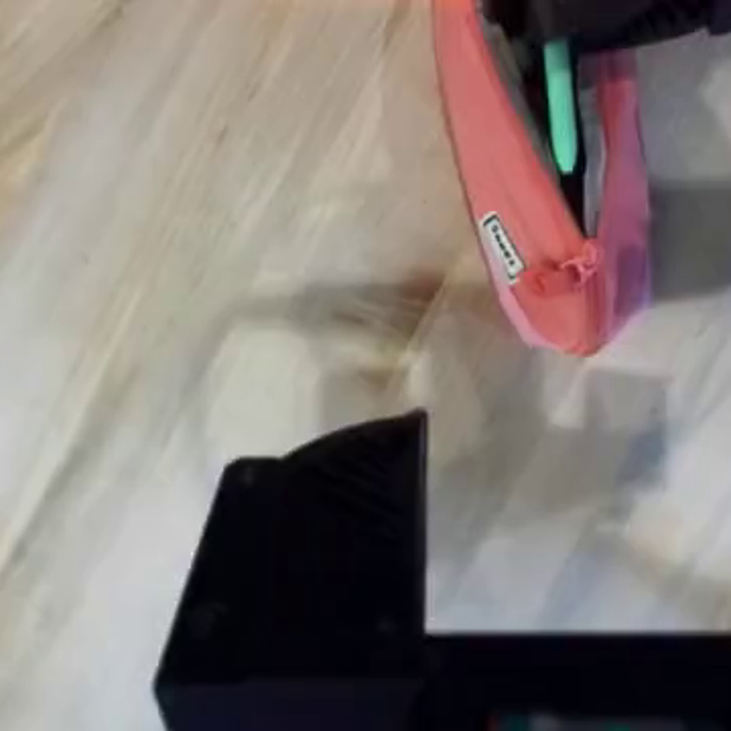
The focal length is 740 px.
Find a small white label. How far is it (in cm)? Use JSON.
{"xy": [496, 236], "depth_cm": 36.6}
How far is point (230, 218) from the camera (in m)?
0.411
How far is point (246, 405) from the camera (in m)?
0.413
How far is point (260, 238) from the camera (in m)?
0.411
